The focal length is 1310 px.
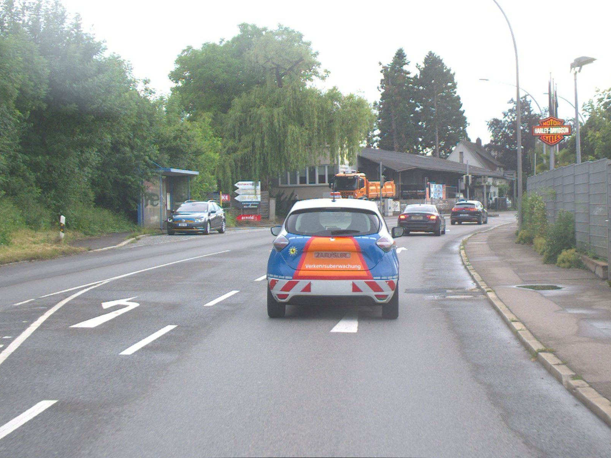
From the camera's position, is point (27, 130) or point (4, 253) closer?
point (4, 253)

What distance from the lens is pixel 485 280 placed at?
78.1ft

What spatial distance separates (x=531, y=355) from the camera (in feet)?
43.6

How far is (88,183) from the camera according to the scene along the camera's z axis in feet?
163

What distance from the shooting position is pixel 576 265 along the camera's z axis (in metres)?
26.9

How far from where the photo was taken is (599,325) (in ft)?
50.0

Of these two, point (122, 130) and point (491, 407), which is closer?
point (491, 407)

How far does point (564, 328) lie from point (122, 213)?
143ft

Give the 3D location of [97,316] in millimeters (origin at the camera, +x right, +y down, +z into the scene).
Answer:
(-2697, 1121, 16960)

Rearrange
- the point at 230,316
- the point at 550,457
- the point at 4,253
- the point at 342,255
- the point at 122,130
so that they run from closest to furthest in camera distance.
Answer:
the point at 550,457
the point at 342,255
the point at 230,316
the point at 4,253
the point at 122,130

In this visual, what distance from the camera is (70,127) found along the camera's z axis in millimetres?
48664

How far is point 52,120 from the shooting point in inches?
1967

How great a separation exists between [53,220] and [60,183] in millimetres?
5219

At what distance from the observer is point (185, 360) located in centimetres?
1240

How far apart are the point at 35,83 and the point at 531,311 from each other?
101ft

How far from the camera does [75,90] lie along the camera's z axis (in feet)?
157

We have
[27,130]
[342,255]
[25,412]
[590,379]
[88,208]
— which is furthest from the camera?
[88,208]

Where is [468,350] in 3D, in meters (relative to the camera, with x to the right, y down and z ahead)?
(1.69, 1.25, 13.55)

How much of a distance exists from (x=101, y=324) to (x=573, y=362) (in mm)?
6270

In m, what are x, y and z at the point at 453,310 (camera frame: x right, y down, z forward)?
(2.11, 1.15, 18.62)

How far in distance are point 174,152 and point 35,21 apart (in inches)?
560

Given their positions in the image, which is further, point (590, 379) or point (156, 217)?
point (156, 217)

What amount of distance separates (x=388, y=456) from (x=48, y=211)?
38.2 metres
